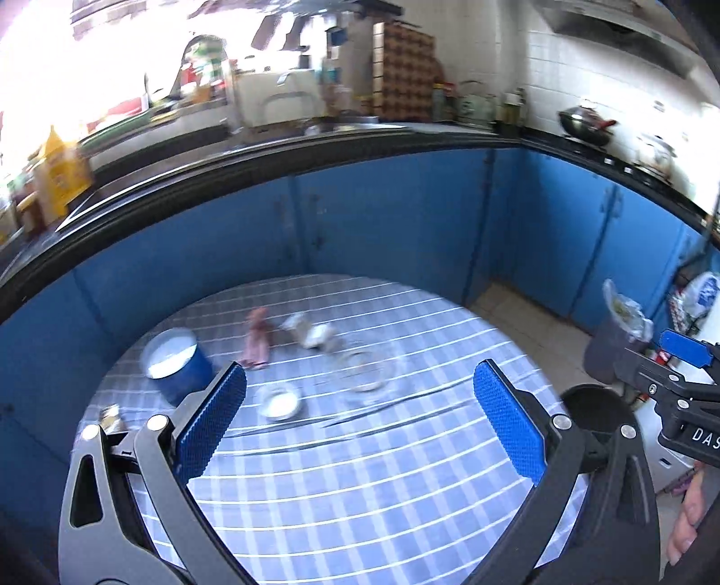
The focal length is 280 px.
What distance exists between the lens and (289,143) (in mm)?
435

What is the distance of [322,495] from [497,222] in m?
1.18

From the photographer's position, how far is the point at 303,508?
0.17 meters

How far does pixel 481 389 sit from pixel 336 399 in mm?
192

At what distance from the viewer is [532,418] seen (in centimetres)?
6.6

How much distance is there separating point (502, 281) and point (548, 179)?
621 mm

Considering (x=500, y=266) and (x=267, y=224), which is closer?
(x=267, y=224)

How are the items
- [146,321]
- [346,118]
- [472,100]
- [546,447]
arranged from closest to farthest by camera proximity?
[546,447], [146,321], [346,118], [472,100]

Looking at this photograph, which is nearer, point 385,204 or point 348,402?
point 348,402

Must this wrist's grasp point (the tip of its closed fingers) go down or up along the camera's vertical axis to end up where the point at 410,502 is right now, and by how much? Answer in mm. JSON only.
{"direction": "down", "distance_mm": 141}

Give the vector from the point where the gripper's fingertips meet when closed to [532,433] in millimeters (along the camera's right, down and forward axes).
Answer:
(51, 7, -69)

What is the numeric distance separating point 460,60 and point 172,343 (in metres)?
1.79

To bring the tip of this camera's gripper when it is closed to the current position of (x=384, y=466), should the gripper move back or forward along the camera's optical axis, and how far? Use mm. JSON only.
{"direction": "forward", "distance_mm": 75}

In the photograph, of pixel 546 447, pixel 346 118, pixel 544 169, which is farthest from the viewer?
pixel 544 169

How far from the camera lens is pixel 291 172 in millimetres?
410

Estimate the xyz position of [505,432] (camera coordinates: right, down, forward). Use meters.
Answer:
(0.050, 0.049, 0.077)

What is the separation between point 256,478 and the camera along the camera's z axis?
192 mm

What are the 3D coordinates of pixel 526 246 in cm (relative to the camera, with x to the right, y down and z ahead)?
(82.4, -21.3, 117.6)

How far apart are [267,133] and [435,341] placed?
81.5 cm

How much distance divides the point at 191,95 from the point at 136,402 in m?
0.84

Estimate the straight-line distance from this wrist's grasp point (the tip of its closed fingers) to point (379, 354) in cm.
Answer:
18.4

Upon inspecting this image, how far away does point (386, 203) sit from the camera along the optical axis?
1.921 feet

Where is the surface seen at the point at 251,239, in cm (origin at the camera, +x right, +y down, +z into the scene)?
(-17.2, -8.0, 41.6)

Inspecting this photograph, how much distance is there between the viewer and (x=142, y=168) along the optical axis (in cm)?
57.7

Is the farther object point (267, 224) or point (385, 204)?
point (385, 204)

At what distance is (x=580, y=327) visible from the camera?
1.10 metres

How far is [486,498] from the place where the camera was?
169 millimetres
